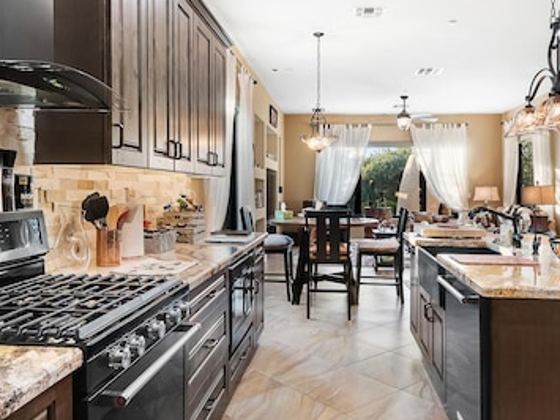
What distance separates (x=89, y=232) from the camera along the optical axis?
7.54 ft

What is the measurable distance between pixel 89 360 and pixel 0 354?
18cm

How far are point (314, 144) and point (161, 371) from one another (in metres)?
5.50

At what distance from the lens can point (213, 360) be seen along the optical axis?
2.31m

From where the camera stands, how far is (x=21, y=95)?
1.58 metres

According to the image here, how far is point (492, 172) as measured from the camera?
9.05 metres

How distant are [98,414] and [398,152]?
9111 mm

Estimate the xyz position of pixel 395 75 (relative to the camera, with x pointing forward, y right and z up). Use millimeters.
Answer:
(6329, 1672, 1948)

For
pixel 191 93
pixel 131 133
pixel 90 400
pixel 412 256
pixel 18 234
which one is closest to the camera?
pixel 90 400

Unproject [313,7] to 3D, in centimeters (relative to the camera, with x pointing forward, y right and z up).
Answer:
(405, 31, 186)

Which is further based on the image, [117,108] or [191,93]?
[191,93]

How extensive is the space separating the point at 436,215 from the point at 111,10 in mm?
7612

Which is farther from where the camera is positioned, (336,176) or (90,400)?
(336,176)

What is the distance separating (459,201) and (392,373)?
6.71 metres

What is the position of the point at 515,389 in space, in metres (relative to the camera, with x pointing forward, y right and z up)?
(1.76, 0.93, -0.70)

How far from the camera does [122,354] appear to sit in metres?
1.24

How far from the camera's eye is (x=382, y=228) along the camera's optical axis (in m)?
7.43

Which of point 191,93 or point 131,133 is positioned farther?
point 191,93

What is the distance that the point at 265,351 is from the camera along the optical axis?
3.59 meters

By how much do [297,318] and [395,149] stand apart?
20.0ft

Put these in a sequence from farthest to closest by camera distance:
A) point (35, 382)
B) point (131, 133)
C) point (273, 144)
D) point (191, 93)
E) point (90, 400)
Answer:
1. point (273, 144)
2. point (191, 93)
3. point (131, 133)
4. point (90, 400)
5. point (35, 382)

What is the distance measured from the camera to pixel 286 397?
2.83 metres

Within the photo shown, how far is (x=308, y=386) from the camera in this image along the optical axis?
297cm
